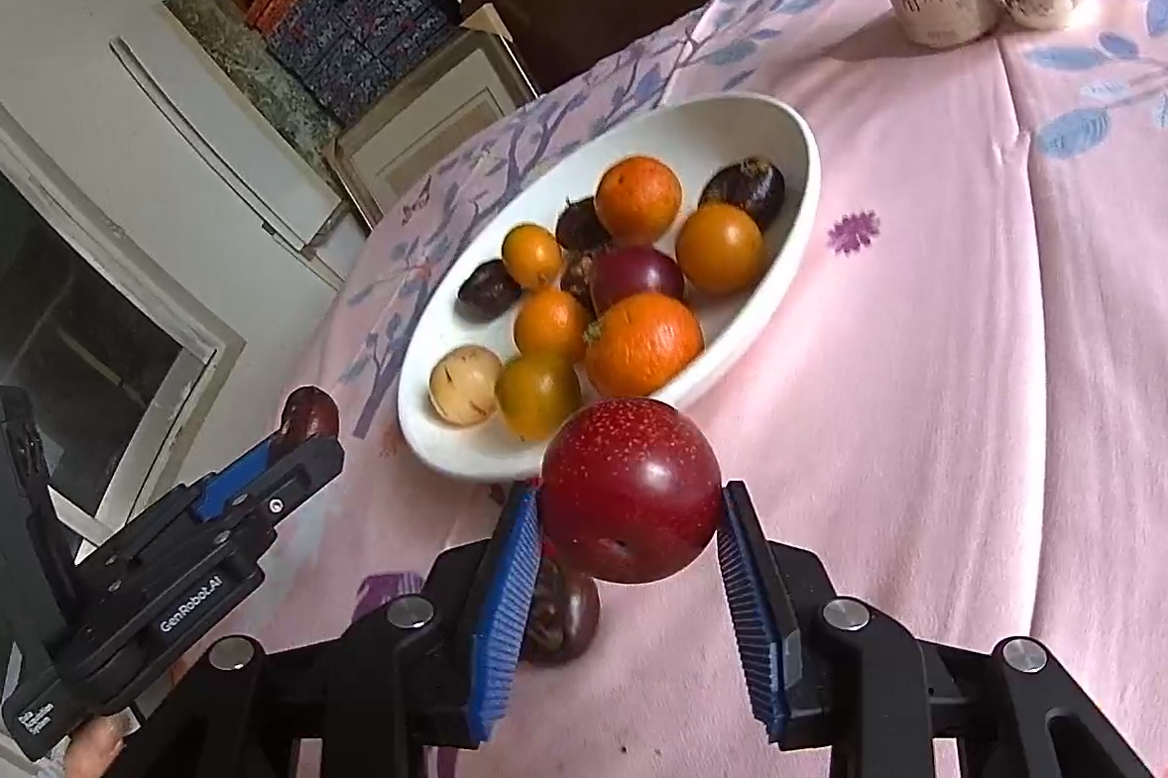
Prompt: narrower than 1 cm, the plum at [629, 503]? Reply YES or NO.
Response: NO

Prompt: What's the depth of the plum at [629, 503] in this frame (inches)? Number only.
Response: 4.2

